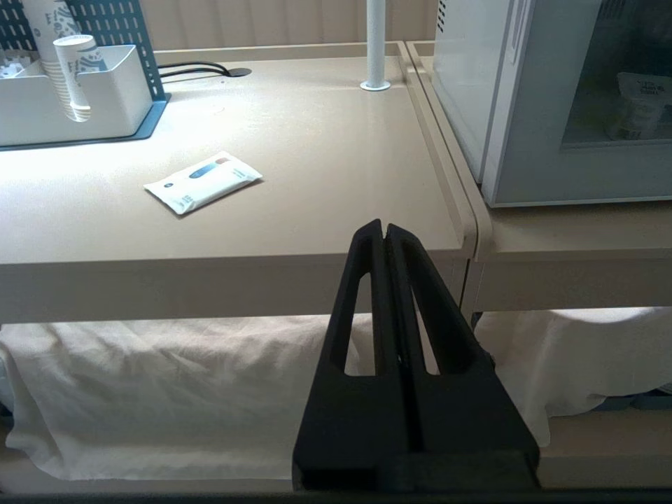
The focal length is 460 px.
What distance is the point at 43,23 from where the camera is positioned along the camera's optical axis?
667 mm

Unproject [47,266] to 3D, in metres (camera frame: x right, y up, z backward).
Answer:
(-0.312, -0.016, -0.495)

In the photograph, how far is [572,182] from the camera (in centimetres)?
49.8

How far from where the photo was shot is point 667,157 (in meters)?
0.481

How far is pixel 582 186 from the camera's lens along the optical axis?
0.501 meters

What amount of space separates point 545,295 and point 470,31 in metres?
0.330

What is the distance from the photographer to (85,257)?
0.496m

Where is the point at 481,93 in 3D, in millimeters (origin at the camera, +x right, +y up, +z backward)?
(167, 182, -520)

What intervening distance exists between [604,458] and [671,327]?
0.873 ft

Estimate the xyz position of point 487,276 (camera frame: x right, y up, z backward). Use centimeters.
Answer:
(17.0, -2.8, -50.9)

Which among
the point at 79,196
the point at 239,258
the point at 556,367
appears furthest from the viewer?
the point at 556,367

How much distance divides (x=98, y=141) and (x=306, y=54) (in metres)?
0.499

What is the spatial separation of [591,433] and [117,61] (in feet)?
3.436

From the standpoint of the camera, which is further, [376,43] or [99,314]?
[376,43]

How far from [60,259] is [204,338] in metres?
0.349

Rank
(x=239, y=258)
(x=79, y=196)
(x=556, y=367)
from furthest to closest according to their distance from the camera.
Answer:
(x=556, y=367) > (x=79, y=196) > (x=239, y=258)

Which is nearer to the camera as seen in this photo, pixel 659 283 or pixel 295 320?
pixel 659 283

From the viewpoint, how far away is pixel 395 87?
2.799 feet

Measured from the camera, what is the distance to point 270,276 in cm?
50.3

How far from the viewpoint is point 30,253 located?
506mm

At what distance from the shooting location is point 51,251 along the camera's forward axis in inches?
19.92

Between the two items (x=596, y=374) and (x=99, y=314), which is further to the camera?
(x=596, y=374)

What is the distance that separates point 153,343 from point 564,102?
0.729m
